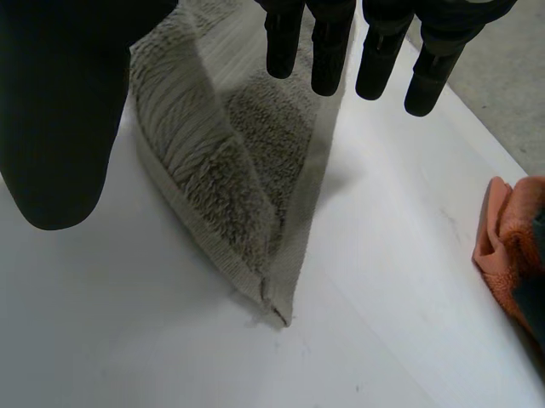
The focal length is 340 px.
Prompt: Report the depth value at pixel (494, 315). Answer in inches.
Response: 8.9

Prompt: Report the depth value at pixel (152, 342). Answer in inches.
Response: 4.1

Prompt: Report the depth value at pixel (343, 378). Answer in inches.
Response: 5.3

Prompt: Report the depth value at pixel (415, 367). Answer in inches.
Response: 6.4

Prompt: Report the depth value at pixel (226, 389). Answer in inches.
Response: 4.3

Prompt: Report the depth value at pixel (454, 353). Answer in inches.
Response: 7.3

